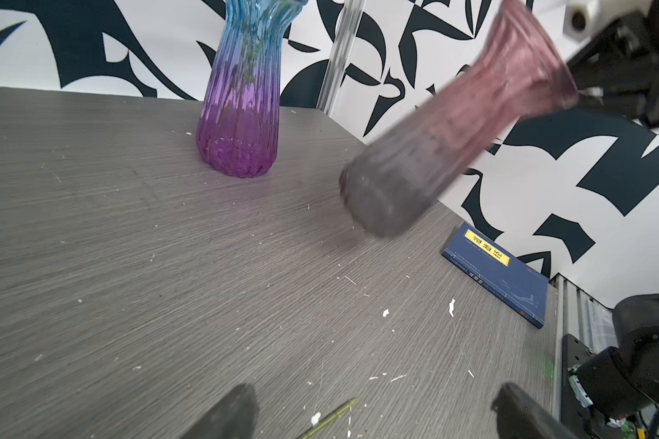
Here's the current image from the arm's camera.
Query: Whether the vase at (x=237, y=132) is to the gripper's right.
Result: no
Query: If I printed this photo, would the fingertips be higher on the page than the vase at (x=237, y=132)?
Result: No.
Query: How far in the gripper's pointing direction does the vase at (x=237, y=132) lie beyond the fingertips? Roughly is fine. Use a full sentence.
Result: The approach depth from the fingertips to the vase at (x=237, y=132) is about 33 cm.
